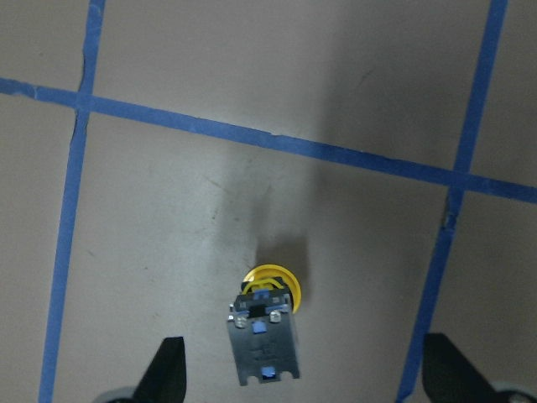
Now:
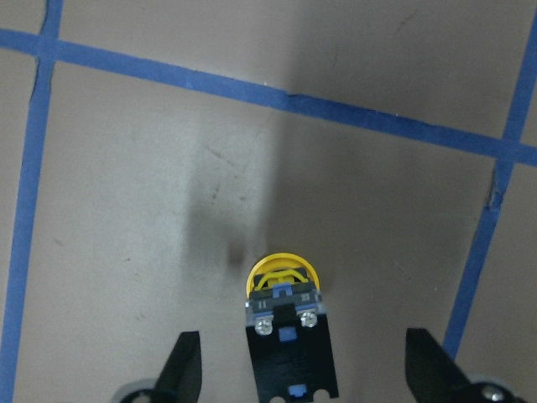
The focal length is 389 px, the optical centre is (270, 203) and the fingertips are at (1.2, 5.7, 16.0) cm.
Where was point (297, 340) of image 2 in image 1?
[266, 332]
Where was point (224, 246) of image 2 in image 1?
[222, 258]
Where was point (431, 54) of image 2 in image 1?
[389, 102]
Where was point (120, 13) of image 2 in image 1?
[139, 75]
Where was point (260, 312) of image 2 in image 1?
[241, 311]
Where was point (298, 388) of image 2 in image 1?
[268, 369]
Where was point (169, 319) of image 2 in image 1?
[178, 318]
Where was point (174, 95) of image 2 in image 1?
[181, 137]
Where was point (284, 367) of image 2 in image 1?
[257, 353]
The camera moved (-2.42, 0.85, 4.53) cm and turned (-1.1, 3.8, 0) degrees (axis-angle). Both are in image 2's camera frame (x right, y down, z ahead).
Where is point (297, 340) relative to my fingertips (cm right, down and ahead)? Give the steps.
In image 1: (266, 332)
Lens distortion: small
Without the rotation = (266, 332) rotated by (1.1, -3.8, 0) degrees = (240, 324)
Parallax in x = 240 - 297 = -57 px
Pixels from centre = 240 - 270 = -30 px
Depth = (focal length · move right - pixels from centre · move ahead) / parallax = (389 · (-2.42) - (-30) · 4.53) / (-57) = (-941.38 - (-135.9)) / (-57) = -805.48 / (-57) = 14.1 cm
Right of the camera = (x - centre x) · depth / focal length = (297 - 270) · 14.1 / 389 = 1.0 cm
Down from the camera = (y - centre y) · depth / focal length = (340 - 203) · 14.1 / 389 = 5.0 cm
From the fingertips = (right, down, depth) - fingertips = (1.0, 5.0, 14.1) - (1.2, 5.7, 16.0) = (-0.2, -0.7, -1.9) cm
If I closed now, would that point be between the fingertips? yes
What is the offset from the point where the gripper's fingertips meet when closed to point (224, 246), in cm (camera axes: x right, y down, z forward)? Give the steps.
In image 1: (222, 258)
Lens distortion: small
Without the rotation = (222, 258) rotated by (1.1, -3.8, 0) degrees = (196, 251)
Parallax in x = 196 - 224 = -28 px
Pixels from centre = 196 - 270 = -74 px
Depth = (focal length · move right - pixels from centre · move ahead) / parallax = (389 · (-2.42) - (-74) · 4.53) / (-28) = (-941.38 - (-335.22)) / (-28) = -606.16 / (-28) = 21.6 cm
Right of the camera = (x - centre x) · depth / focal length = (224 - 270) · 21.6 / 389 = -2.6 cm
Down from the camera = (y - centre y) · depth / focal length = (246 - 203) · 21.6 / 389 = 2.4 cm
From the fingertips = (right, down, depth) - fingertips = (-2.6, 2.4, 21.6) - (1.2, 5.7, 16.0) = (-3.8, -3.3, 5.6) cm
If I closed now, would that point be between the fingertips? no
